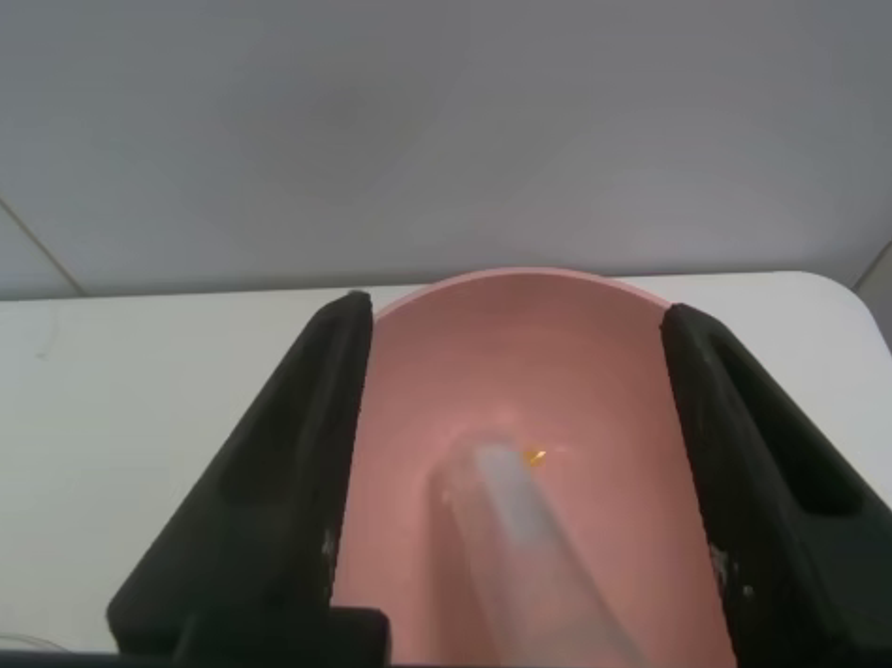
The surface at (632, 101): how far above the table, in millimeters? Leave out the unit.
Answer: 97
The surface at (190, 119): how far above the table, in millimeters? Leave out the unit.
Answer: 97
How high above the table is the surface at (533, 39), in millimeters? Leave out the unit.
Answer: 122
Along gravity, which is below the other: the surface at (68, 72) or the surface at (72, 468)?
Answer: surface at (72, 468)
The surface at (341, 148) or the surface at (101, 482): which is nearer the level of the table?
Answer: surface at (101, 482)
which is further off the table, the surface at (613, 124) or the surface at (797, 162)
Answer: surface at (613, 124)
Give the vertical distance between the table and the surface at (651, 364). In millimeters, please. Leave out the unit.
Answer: 54
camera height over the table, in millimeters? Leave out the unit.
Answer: 233
